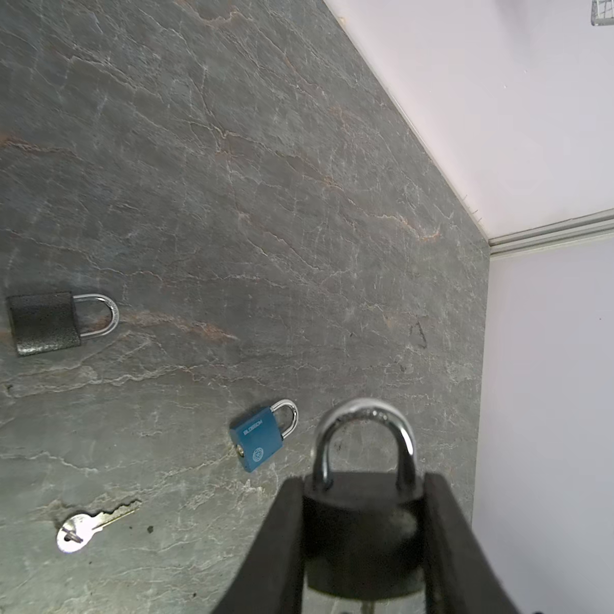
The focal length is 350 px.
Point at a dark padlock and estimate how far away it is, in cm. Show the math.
Location: (362, 510)
Endpoints: (303, 500), (421, 498)
Apparent span = √((421 − 303)² + (500 − 498)²) = 118 px
Actual span ≈ 2.9 cm
Distance = focal length × actual span ÷ apparent span = 350 × 2.9 ÷ 118 = 8.6 cm
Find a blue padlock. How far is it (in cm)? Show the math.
Location: (256, 436)
Endpoints: (255, 413), (278, 449)
Apparent span = √((278 − 255)² + (449 − 413)²) = 43 px
Actual span ≈ 3.6 cm
Distance = focal length × actual span ÷ apparent span = 350 × 3.6 ÷ 43 = 29.3 cm
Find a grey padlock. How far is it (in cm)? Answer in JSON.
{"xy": [41, 314], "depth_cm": 19.4}
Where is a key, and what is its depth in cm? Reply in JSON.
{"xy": [82, 525], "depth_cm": 20.7}
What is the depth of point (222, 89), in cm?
30.9
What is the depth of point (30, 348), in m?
0.19
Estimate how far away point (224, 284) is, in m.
0.29
